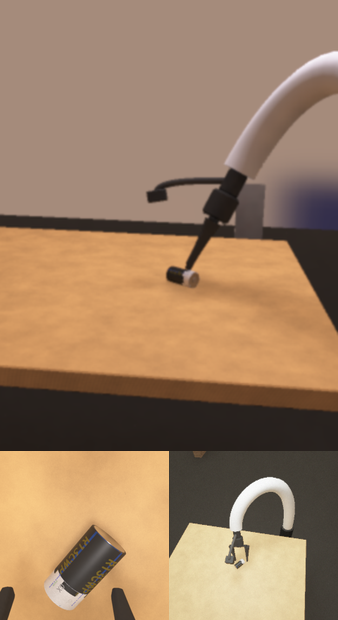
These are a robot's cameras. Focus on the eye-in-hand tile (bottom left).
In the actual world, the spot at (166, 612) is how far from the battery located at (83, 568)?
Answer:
8.9 cm
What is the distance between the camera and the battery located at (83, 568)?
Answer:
13.6 cm
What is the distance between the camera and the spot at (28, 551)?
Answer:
17.4 cm
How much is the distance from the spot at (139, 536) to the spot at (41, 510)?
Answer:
8.5 cm
